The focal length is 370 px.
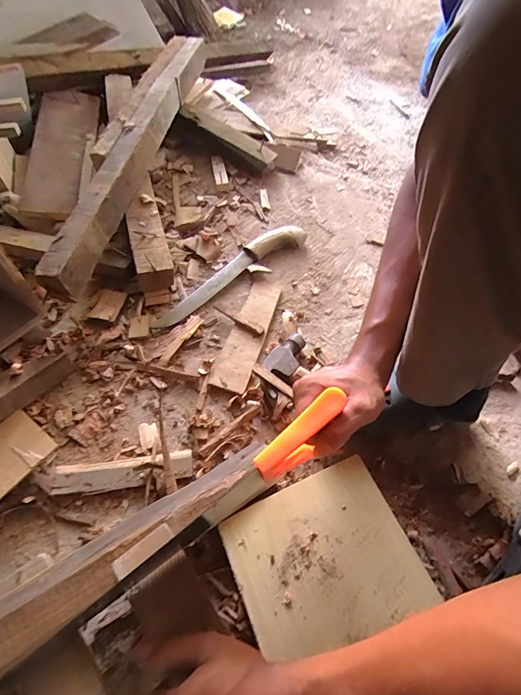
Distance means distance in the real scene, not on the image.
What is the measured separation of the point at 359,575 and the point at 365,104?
140.6cm

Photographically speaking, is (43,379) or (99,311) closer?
(43,379)

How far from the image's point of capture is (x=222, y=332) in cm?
64.6

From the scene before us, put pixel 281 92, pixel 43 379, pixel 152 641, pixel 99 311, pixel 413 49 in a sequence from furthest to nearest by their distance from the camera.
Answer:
pixel 413 49, pixel 281 92, pixel 99 311, pixel 43 379, pixel 152 641

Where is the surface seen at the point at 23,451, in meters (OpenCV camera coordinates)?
(-0.304, 0.134, 0.480)

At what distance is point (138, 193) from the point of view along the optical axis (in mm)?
742

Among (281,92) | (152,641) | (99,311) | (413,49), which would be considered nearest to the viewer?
(152,641)

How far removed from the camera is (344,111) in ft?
4.07

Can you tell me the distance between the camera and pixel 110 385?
571 mm

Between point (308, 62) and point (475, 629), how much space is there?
1.80 metres

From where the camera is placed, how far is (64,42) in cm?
87.6

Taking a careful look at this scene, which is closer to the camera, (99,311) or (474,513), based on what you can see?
(474,513)

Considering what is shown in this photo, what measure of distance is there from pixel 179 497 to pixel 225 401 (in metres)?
0.17

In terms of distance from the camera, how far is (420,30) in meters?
1.75

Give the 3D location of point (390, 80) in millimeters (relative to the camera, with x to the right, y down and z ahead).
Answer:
(499, -1023, 1431)

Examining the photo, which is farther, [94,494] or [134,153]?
[134,153]

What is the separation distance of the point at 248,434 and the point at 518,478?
0.38 metres

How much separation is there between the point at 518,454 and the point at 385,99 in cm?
127.9

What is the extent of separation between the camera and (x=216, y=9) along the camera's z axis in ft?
5.10

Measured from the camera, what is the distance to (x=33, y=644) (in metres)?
0.33

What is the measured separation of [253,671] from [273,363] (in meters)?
0.36

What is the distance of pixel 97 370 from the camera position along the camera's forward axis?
580 mm

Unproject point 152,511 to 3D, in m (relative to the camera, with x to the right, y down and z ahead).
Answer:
(-0.121, 0.183, 0.416)
